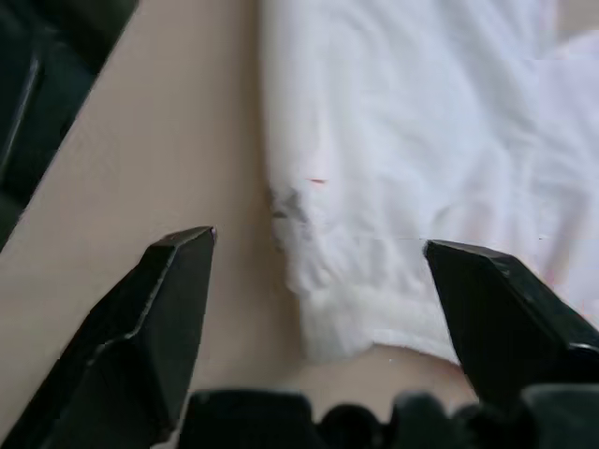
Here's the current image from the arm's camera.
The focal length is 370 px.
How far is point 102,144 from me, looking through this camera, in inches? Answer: The depth is 4.9 in.
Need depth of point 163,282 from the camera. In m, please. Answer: It's 0.067 m away.
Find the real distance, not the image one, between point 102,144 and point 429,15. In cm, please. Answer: They're about 18.1 cm apart.
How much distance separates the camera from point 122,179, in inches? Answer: I'd estimate 4.9 in.
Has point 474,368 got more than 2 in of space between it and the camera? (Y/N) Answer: Y
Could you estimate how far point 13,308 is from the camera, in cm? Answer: 10.7 cm from the camera.
